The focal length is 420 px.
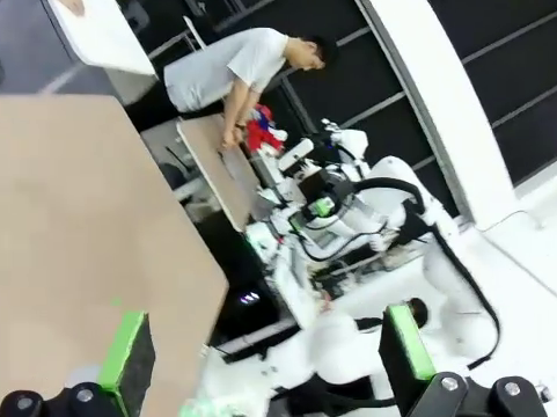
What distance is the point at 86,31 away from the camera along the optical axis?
3.389 feet

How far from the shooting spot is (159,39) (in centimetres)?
463.8

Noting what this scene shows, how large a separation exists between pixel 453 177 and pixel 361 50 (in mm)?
1988

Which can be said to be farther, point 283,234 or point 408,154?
point 408,154

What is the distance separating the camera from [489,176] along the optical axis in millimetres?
5085

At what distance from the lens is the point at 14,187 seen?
50.3cm

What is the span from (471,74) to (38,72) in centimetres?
478.9

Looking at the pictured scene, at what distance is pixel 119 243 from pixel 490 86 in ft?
17.62

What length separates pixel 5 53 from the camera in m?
2.10

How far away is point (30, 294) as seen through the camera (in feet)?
1.46

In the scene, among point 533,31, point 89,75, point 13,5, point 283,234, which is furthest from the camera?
point 533,31

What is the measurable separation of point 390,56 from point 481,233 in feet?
8.56

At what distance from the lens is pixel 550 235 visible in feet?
14.10

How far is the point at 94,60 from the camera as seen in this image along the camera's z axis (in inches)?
39.64

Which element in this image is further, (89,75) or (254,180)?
(89,75)

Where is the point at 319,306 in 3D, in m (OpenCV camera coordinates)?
(0.252, 0.607, 2.548)

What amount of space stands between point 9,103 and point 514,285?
4720 mm

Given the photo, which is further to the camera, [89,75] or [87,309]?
[89,75]

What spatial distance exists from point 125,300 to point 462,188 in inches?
204.02

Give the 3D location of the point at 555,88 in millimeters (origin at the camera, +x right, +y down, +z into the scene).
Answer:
(3864, -1648, 4786)

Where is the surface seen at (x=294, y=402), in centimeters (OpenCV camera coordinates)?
(14.3, 163.9, 329.0)

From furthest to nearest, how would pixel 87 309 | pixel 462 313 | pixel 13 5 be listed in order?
pixel 13 5, pixel 462 313, pixel 87 309

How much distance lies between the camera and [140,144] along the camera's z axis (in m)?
1.03
